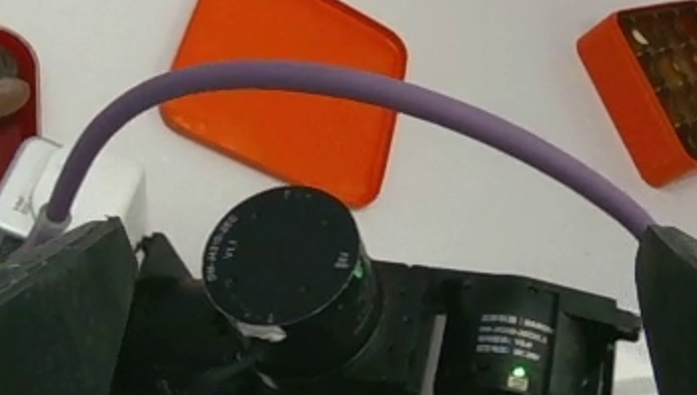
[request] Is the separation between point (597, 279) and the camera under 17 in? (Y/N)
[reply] N.
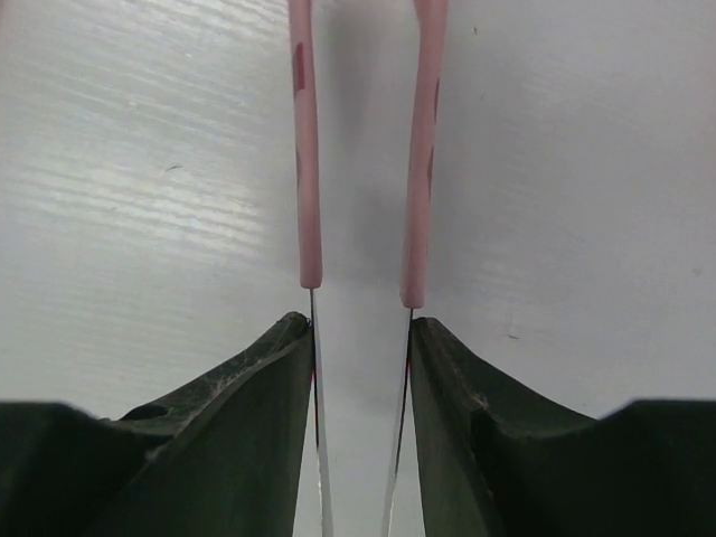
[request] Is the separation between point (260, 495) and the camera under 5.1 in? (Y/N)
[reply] Y.
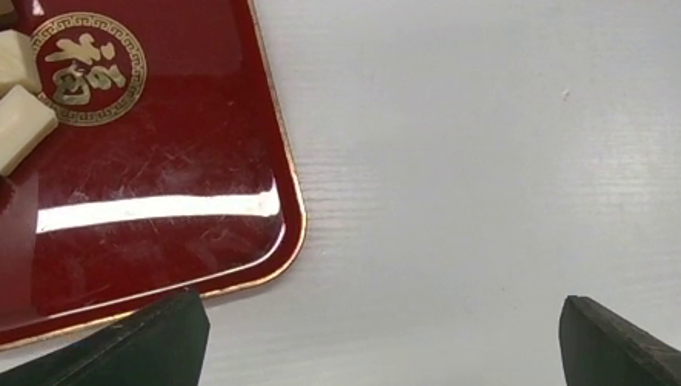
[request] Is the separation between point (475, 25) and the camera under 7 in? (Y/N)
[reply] N.
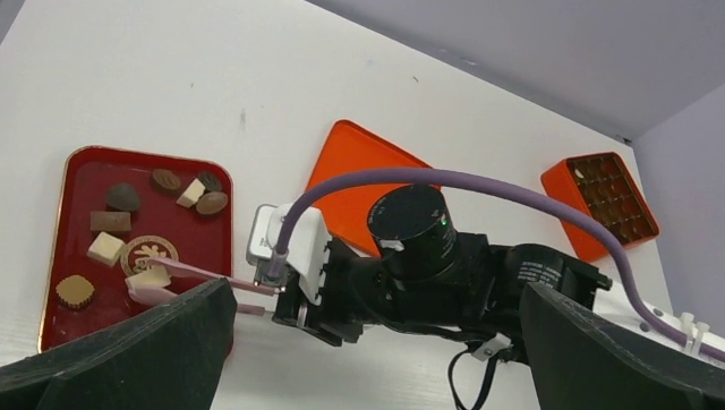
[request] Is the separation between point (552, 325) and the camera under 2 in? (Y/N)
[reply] N.
